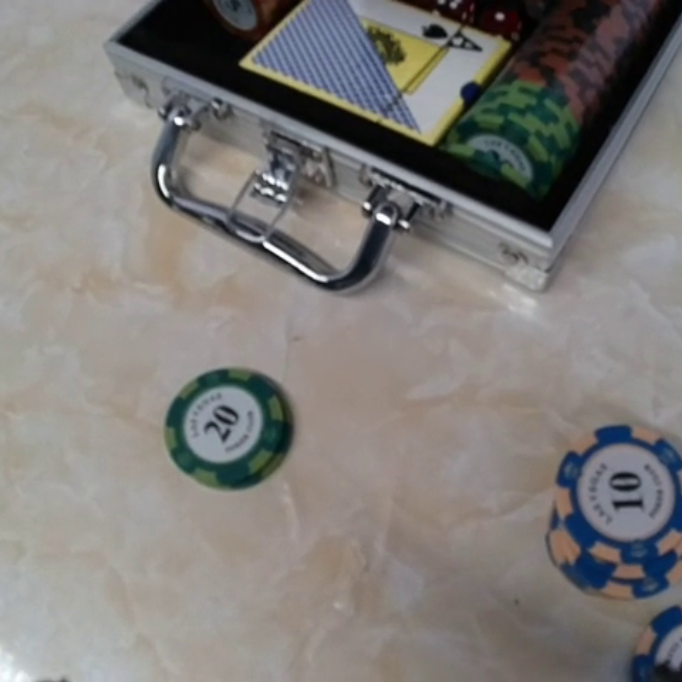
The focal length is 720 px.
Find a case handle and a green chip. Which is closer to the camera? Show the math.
Case handle: at (259, 235), depth ≈ 25.8 cm
Green chip: at (230, 426), depth ≈ 23.3 cm
Depths: 23.3 < 25.8
Closer to the camera: green chip
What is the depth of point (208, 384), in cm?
24.1
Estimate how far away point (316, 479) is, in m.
0.230
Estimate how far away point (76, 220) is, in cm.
28.5
